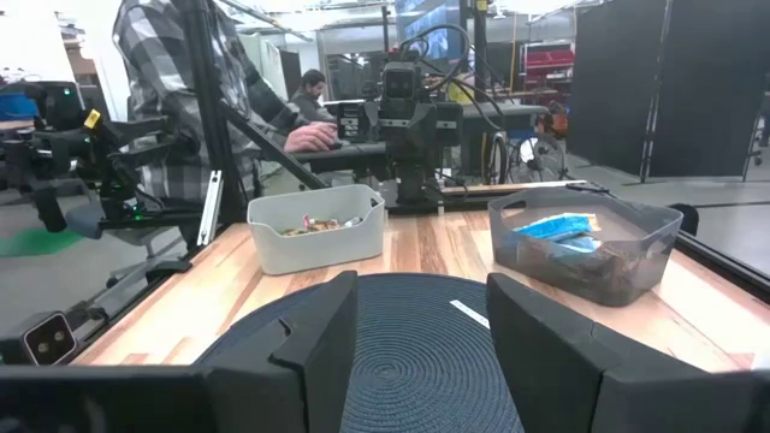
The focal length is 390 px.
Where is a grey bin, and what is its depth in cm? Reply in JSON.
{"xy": [321, 248], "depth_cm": 55.1}
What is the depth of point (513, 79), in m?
4.923
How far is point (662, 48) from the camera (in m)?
3.514
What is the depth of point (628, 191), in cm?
361.2
